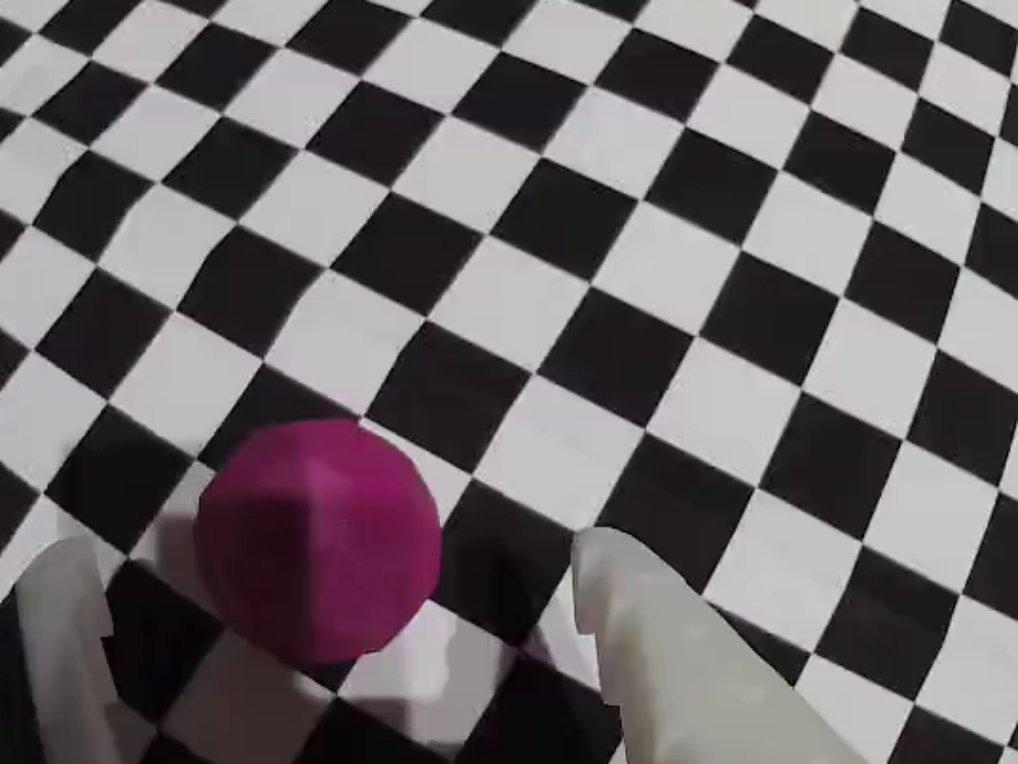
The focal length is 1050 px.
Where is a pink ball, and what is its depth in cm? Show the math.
Location: (317, 522)
Edge pixels: (226, 466), (412, 616)
Span in pixels = sqrt((412 - 226)^2 + (616 - 466)^2) = 239 px
True span ≈ 3.1 cm
Distance from the camera = focal length * true span / span in pixels = 1050 * 3.1 / 239 = 13.6 cm
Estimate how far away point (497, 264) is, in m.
0.178
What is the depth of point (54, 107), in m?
0.197
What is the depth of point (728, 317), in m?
0.173
